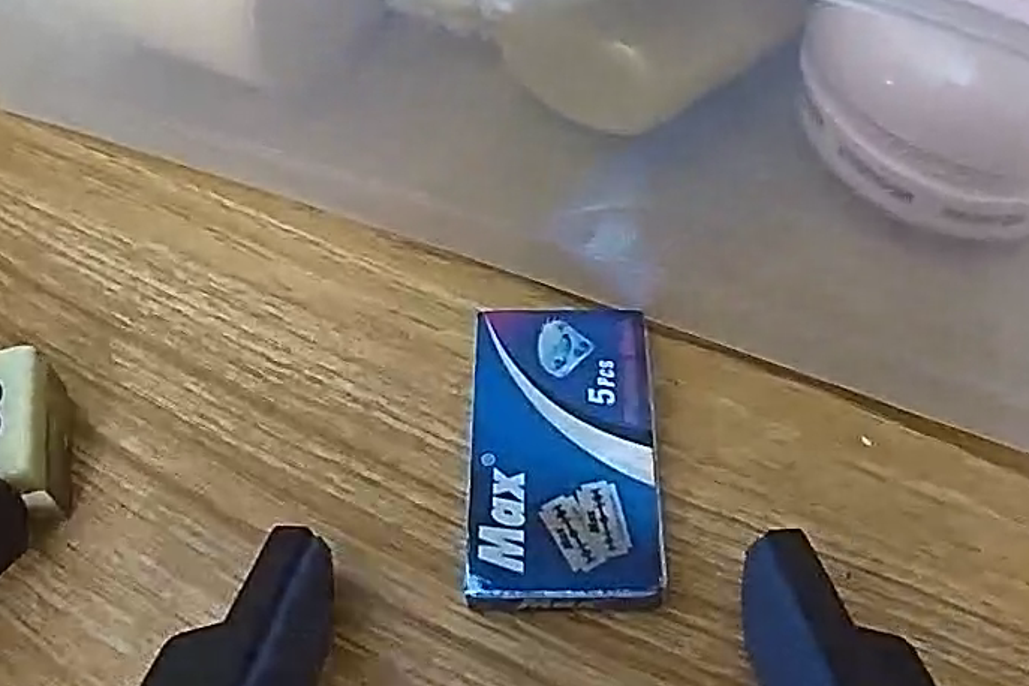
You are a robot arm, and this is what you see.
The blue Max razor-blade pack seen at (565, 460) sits 13.1cm from the camera.
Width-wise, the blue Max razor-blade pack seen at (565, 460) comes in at 2.7cm.
